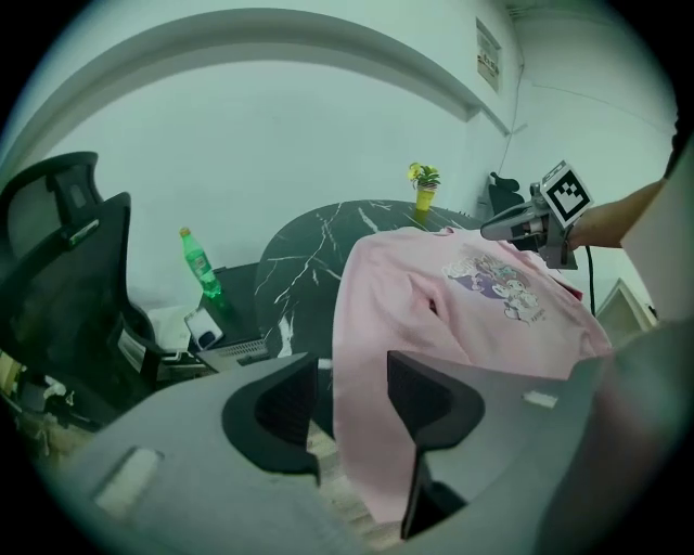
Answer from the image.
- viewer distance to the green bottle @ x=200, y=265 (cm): 38.6
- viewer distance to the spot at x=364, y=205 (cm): 53.7
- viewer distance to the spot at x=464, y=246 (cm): 31.5
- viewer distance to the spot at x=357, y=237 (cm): 33.0
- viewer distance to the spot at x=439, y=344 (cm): 13.3
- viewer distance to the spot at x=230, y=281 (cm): 53.8
